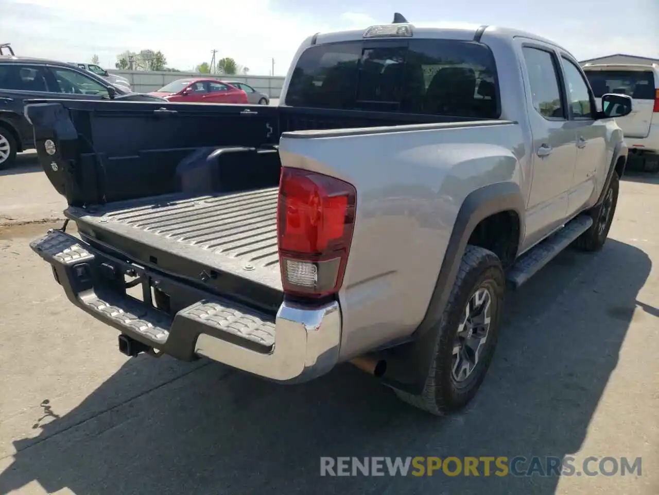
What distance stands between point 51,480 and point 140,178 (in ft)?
6.33

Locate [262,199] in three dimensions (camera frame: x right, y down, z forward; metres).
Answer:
(-0.49, -0.35, 3.98)

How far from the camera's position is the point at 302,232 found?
1949 millimetres

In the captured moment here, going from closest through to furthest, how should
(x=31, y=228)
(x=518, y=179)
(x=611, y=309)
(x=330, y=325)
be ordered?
(x=330, y=325), (x=518, y=179), (x=611, y=309), (x=31, y=228)

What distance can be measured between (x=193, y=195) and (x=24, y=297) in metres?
1.74

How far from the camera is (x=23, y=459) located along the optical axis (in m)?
2.61

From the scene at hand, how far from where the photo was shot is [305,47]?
437cm

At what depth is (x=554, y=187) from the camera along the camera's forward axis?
12.8 feet

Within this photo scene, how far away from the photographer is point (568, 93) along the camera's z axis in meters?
4.25

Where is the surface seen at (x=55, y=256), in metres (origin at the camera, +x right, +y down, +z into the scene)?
(-1.43, 0.04, 2.85)

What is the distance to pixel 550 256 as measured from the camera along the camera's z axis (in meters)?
4.11

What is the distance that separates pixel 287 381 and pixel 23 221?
5.82 m

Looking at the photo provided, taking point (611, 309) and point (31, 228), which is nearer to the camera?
point (611, 309)

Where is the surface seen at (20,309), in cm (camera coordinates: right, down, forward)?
(-237, 47, 418)

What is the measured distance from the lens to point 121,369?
3.44 m

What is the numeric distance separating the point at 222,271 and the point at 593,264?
453cm

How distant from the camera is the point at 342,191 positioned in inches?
76.9

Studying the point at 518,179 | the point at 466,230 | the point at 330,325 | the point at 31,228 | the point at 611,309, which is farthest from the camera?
the point at 31,228

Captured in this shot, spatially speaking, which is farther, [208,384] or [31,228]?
[31,228]

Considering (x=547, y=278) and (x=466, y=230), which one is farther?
(x=547, y=278)

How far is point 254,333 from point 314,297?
0.30 meters

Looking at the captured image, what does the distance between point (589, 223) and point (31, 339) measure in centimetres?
482

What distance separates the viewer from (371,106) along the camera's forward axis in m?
4.02
